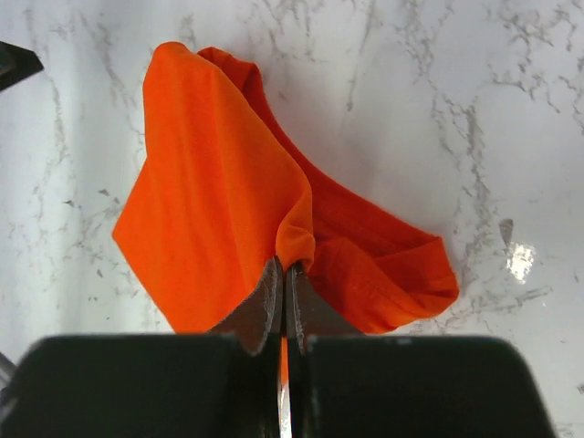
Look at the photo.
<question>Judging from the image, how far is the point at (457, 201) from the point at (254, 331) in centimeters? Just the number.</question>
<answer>17.6</answer>
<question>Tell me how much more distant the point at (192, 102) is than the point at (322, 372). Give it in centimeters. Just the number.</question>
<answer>20.8</answer>
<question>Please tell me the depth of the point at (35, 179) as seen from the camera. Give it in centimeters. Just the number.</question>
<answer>42.7</answer>
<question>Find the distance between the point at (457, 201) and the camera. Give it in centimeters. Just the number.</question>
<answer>21.3</answer>
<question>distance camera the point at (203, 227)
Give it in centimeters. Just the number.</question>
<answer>25.7</answer>
